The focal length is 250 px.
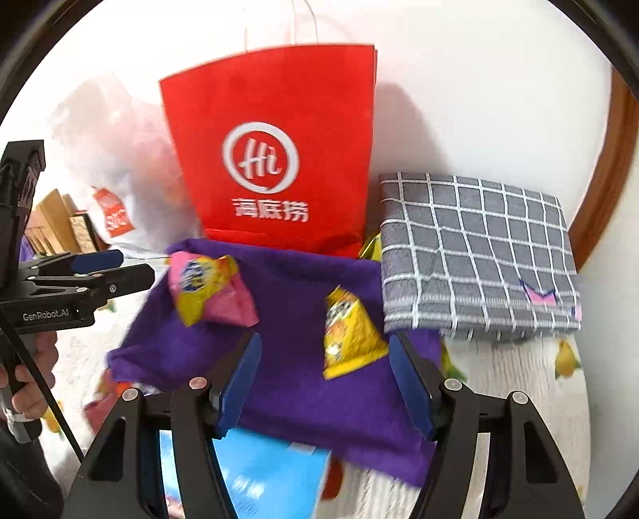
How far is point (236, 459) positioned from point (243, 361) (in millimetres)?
113

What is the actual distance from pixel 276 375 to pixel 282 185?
0.650 feet

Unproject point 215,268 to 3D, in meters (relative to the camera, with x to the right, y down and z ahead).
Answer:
(-0.120, -0.003, 0.251)

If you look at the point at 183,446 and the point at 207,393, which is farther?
the point at 207,393

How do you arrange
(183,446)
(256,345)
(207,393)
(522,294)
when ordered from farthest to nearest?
(522,294), (256,345), (207,393), (183,446)

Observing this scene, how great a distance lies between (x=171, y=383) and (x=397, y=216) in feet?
1.058

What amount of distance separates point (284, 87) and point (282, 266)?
0.209 m

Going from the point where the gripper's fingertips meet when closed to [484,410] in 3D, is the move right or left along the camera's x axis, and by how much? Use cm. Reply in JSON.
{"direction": "right", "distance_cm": 5.1}

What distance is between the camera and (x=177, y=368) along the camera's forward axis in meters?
0.223

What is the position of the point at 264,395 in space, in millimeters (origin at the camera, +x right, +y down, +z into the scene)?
(-60, 122, 215)

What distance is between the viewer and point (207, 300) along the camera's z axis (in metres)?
0.244

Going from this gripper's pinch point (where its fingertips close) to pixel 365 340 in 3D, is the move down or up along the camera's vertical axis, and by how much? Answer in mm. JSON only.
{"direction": "down", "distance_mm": 30}

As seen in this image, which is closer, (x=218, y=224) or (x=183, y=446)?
(x=183, y=446)

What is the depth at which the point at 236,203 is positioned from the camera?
0.278 m

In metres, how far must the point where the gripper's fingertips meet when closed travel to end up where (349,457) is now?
0.115

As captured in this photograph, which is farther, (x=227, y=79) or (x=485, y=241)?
(x=485, y=241)

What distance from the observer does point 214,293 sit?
0.249 metres

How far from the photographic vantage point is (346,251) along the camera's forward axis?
30.7 centimetres

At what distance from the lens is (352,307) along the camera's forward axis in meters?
0.224

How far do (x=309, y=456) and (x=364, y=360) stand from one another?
0.119m

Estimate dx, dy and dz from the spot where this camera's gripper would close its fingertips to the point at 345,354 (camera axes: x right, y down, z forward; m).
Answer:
(0.018, 0.042, 0.095)

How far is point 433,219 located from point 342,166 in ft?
0.486

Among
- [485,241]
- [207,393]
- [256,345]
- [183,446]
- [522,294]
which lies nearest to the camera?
[183,446]

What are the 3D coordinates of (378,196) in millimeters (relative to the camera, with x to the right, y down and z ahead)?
(78, -110, 343)

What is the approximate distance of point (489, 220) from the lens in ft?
0.958

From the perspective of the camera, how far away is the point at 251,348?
0.315ft

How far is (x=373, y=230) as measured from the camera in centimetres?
32.7
